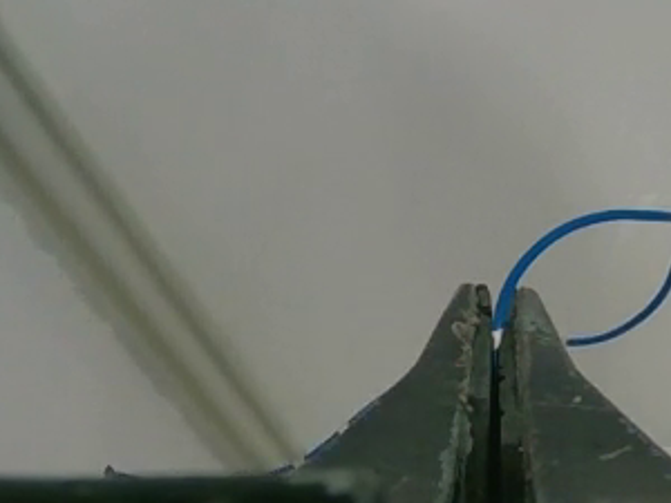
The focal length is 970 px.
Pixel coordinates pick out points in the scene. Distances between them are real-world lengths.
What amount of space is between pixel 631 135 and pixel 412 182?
110 millimetres

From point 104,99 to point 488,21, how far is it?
0.176 meters

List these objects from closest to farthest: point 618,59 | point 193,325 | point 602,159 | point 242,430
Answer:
point 618,59, point 602,159, point 193,325, point 242,430

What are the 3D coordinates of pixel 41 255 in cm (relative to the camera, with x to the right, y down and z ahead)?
(-13.4, 0.1, 47.9)

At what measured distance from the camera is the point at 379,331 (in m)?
0.566

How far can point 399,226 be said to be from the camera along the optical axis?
502mm

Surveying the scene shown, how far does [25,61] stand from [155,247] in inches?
4.88

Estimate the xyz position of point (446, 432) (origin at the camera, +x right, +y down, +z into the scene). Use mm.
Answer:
(11, 17, 92)

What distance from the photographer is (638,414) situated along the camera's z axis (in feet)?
2.027

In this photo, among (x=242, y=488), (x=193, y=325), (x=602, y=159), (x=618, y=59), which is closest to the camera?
(x=242, y=488)

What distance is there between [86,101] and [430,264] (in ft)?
0.627

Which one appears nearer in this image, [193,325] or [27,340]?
[27,340]

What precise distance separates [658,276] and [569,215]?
7.3cm

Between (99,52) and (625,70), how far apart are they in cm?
23.0

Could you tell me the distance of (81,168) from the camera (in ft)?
1.561

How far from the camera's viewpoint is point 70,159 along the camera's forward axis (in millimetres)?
469

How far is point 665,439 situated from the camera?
2.091 feet

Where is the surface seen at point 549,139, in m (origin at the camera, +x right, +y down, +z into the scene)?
(0.103, -0.054, 0.452)

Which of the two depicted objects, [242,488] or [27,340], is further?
[27,340]

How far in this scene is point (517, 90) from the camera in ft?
1.420

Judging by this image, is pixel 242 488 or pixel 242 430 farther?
pixel 242 430

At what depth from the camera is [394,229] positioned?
1.649 feet

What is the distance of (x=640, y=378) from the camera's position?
1.926ft
